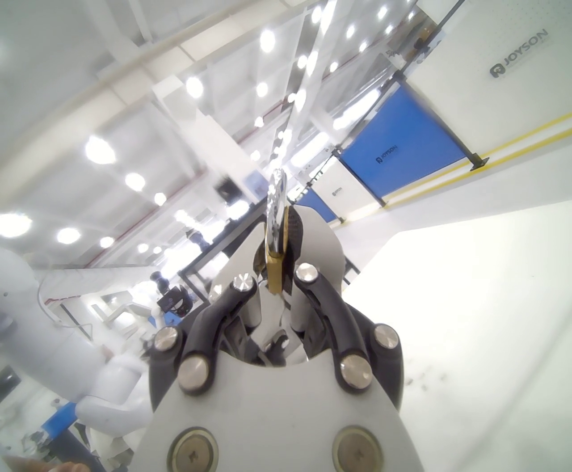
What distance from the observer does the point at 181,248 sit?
5.984m

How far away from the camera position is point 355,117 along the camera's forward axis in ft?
18.025

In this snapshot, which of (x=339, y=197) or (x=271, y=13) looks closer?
(x=271, y=13)

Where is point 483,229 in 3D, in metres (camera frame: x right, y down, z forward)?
(0.380, 0.007, 0.392)

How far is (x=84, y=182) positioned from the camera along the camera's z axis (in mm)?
2952

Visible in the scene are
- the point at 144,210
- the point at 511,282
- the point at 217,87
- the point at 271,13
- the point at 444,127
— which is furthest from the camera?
the point at 144,210

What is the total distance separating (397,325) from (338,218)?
13.221 feet

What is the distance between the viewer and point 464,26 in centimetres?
129.6

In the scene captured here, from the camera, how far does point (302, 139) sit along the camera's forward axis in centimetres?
570.5

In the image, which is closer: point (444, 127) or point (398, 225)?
point (444, 127)

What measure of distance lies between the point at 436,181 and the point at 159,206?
5.000m

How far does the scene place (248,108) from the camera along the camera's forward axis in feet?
13.406

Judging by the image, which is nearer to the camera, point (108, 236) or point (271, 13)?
point (271, 13)

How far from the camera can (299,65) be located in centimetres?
415.7

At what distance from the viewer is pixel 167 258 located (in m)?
5.954

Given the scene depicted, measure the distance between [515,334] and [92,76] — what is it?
339.2 centimetres

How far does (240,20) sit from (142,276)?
5.947 m

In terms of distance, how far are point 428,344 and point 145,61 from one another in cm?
324.5

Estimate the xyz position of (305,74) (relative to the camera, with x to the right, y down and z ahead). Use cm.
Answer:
(41.8, -296.9, 413.2)

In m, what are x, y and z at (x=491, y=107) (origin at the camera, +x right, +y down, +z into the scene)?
(1.597, -0.913, 1.529)

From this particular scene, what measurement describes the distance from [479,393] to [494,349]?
5.5 centimetres

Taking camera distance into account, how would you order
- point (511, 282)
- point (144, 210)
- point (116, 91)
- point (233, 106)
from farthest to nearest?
point (144, 210) > point (233, 106) > point (116, 91) > point (511, 282)

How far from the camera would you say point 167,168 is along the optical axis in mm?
3962
